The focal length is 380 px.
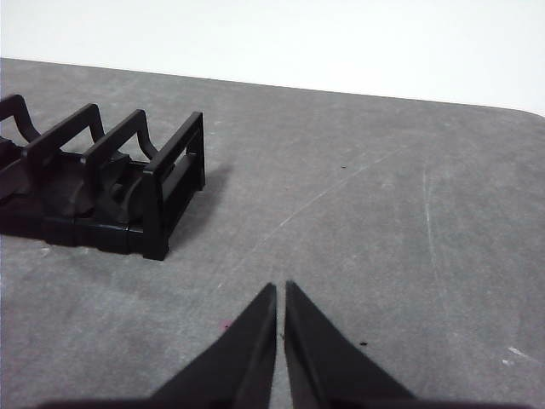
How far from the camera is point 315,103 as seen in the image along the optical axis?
631 mm

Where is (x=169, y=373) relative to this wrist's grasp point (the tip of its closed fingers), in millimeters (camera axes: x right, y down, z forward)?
(-64, 68, 98)

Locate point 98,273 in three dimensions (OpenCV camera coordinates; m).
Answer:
(-0.131, 0.051, 0.280)

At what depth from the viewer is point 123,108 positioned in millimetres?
544

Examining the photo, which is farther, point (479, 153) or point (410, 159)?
point (479, 153)

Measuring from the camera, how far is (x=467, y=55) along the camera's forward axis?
2.093 ft

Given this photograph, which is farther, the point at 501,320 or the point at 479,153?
the point at 479,153

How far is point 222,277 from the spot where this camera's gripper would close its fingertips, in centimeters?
17.2

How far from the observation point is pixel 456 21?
0.612 metres

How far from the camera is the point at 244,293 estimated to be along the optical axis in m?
0.276

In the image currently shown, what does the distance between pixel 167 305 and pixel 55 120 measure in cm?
35.6

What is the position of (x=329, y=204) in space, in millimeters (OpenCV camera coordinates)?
(50, 1, 383)

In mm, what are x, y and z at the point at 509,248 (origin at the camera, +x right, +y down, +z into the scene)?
(206, 40, 346)

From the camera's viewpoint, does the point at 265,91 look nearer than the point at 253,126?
No

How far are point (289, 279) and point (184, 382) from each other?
8.75 inches

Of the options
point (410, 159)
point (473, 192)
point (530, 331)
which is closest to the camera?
point (530, 331)

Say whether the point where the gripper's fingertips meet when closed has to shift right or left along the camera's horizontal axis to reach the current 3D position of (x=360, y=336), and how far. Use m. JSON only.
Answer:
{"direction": "right", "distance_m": 0.052}

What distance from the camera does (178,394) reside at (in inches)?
2.65

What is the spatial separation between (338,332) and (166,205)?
23.2 centimetres

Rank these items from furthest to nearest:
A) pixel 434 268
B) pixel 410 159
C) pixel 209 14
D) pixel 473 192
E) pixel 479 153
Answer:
pixel 209 14 > pixel 479 153 > pixel 410 159 > pixel 473 192 > pixel 434 268

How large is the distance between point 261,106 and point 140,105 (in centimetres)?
17.9

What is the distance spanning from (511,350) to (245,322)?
0.237 m

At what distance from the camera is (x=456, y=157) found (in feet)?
1.639

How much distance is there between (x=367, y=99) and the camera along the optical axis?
67.2 centimetres

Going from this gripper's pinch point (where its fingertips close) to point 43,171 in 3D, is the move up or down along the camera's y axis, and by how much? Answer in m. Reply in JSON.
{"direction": "up", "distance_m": 0.053}

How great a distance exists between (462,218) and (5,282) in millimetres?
389

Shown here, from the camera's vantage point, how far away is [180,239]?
0.320m
